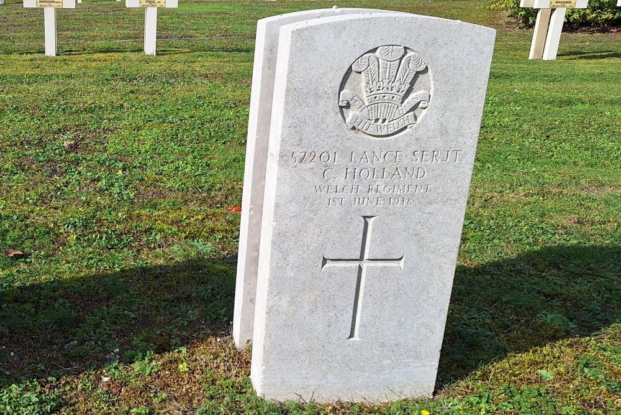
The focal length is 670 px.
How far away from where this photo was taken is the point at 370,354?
3.69 m

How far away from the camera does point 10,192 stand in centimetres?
623

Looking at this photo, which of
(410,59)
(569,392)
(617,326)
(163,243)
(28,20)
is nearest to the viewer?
(410,59)

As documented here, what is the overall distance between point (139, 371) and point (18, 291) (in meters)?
1.30

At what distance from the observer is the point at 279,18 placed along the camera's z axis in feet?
11.3

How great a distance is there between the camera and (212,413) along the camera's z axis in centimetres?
356

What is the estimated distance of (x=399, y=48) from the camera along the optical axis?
10.1 feet

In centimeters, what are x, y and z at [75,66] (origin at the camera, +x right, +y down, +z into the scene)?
(-426, -256, 1212)

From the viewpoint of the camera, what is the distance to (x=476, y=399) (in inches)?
149

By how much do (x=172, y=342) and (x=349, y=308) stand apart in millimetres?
1262

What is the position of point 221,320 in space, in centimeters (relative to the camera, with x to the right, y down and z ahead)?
(-59, 75, 445)

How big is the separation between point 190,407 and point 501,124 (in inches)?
282

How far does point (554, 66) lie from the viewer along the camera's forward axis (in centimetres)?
1412

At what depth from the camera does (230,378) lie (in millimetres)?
3865

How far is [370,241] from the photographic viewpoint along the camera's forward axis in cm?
344

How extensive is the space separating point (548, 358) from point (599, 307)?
0.92 meters

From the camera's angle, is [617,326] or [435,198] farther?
[617,326]

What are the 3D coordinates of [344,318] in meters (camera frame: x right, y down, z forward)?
(0.18, 0.59, 3.57)

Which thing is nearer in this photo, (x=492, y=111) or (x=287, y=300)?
(x=287, y=300)

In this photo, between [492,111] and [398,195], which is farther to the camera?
[492,111]

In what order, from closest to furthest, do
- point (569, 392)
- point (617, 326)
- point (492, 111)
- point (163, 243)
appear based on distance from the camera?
point (569, 392)
point (617, 326)
point (163, 243)
point (492, 111)

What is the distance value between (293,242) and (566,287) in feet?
8.91

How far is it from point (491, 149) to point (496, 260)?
3231 millimetres
